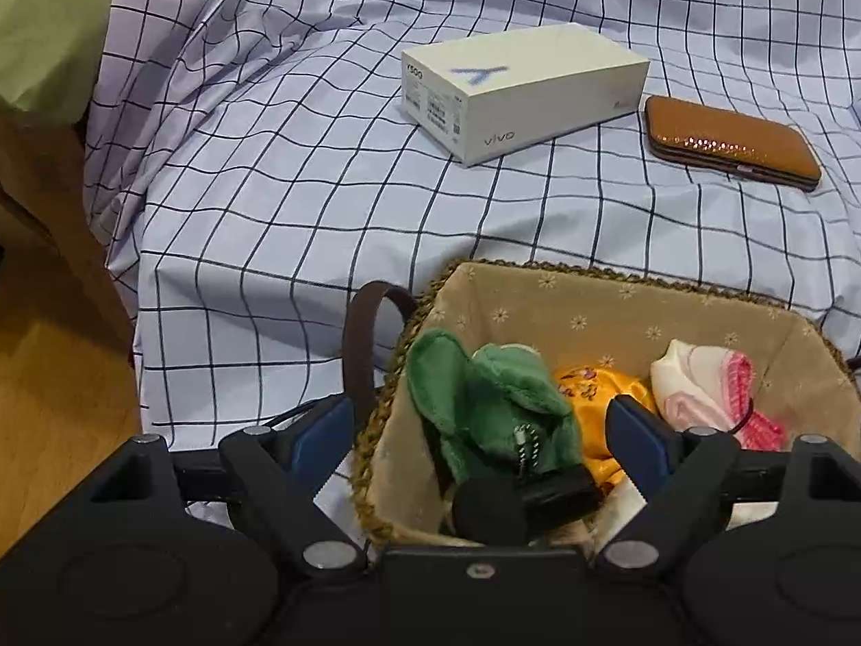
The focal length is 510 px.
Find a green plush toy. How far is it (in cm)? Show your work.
Position in the image: (492, 399)
Edges: (426, 420), (554, 382)
Size in the image = sqrt((554 - 426)**2 + (420 - 382)**2) = 134 px
Physical size ~ 5.4 cm
Depth = focal length * physical size / size in the image = 510 * 5.4 / 134 = 20.6 cm
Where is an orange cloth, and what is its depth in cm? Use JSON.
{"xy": [587, 386], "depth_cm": 25.8}
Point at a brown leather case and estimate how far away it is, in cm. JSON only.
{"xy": [731, 140], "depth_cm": 35.0}
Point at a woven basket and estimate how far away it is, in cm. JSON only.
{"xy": [607, 297], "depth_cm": 28.0}
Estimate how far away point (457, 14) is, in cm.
51.9
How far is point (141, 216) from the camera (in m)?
0.32
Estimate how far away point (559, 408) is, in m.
0.20
